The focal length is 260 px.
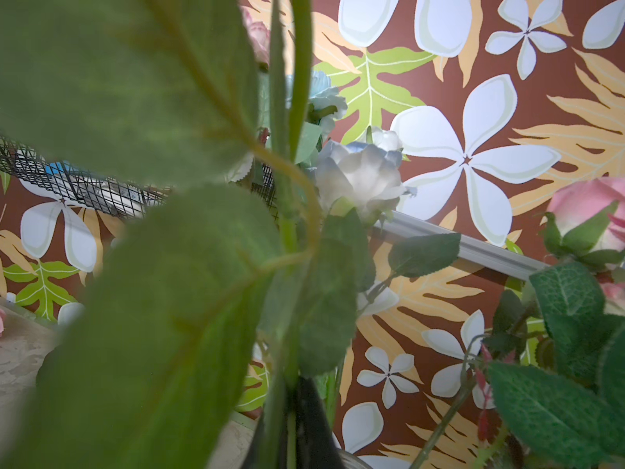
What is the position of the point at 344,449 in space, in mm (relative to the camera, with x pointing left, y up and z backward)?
(-53, -351, -470)

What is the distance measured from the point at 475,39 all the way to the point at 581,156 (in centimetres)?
21.0

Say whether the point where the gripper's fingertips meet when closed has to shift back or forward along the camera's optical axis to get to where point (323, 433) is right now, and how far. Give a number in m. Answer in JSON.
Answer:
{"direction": "back", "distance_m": 0.028}

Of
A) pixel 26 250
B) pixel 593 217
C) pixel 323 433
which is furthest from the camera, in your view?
pixel 26 250

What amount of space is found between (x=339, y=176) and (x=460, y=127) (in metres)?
0.33

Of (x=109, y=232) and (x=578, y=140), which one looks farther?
(x=109, y=232)

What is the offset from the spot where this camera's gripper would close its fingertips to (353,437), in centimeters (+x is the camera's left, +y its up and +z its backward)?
(-7.7, -27.8, -37.2)

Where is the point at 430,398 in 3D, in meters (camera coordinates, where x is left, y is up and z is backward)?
(-0.190, -0.250, -0.450)

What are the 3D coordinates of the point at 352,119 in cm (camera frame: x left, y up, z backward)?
(-6.0, 16.4, -41.1)

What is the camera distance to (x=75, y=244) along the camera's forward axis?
0.48 m

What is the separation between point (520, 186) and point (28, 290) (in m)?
0.91

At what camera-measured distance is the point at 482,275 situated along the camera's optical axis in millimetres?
423

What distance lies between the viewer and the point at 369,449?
46.6 cm

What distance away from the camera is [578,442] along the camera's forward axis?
0.368 ft

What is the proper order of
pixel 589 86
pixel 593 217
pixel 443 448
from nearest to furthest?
pixel 593 217 → pixel 589 86 → pixel 443 448

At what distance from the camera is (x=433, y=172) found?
41.1cm

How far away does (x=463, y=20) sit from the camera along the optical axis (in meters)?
0.39

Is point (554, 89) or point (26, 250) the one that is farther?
point (26, 250)

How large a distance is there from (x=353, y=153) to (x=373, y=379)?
40.7 centimetres

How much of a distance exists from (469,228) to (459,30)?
0.859 ft

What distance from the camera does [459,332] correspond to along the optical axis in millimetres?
436

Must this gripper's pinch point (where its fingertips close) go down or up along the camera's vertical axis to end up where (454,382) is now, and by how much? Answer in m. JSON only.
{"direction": "down", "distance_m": 0.171}

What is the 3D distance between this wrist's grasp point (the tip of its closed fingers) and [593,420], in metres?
0.12

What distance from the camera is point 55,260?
487 millimetres

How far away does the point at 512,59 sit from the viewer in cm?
38.9

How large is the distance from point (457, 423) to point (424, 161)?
39.5cm

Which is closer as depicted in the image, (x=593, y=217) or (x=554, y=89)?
(x=593, y=217)
